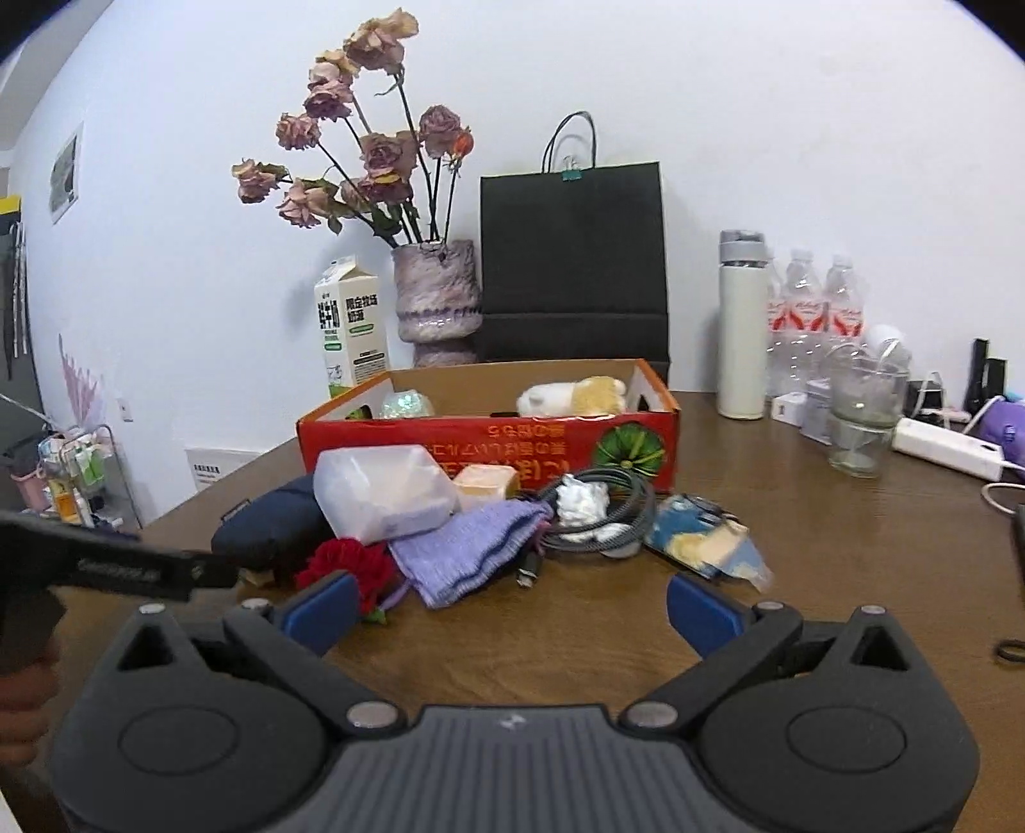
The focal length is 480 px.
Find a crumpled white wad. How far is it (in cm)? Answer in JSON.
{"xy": [580, 500], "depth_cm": 31.0}
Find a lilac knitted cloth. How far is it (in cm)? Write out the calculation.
Position in the image: (471, 548)
Edge pixels: (406, 579), (552, 517)
Span in pixels = √((552 - 406)² + (579 - 517)²) = 159 px
Actual span ≈ 9.7 cm
Depth = focal length · actual span / span in pixels = 480 · 9.7 / 159 = 29.3 cm
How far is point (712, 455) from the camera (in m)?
0.442
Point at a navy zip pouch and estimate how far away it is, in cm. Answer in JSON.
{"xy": [270, 523], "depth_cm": 28.2}
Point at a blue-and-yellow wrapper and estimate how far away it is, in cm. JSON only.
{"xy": [705, 539], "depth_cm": 27.2}
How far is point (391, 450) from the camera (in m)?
0.324
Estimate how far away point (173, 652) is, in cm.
6.0
